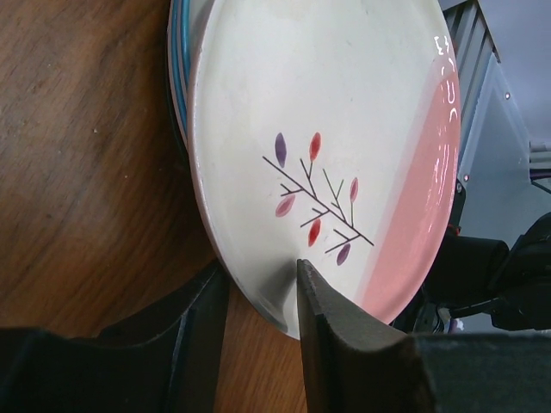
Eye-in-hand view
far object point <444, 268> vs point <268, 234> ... point <444, 268>
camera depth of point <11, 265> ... 126 mm
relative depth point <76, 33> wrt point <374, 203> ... -55 mm
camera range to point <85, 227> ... 141 mm
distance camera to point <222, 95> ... 120 mm
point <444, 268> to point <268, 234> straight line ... 207 mm
